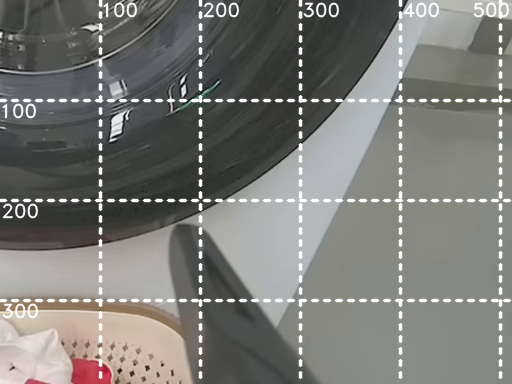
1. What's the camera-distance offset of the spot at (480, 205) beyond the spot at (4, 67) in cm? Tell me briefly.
86.7cm.
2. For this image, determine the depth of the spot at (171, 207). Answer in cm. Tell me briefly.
It's about 46.7cm away.
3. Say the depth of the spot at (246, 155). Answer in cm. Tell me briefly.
Roughly 46.7cm.
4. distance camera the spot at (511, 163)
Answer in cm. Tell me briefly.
Looks like 145.7cm.
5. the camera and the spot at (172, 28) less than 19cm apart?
No.
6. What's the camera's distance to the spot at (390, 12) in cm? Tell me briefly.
I'd say 43.3cm.
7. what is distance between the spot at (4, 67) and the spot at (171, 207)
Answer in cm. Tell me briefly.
It comes to 17.2cm.
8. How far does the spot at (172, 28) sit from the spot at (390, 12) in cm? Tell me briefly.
I get 14.9cm.
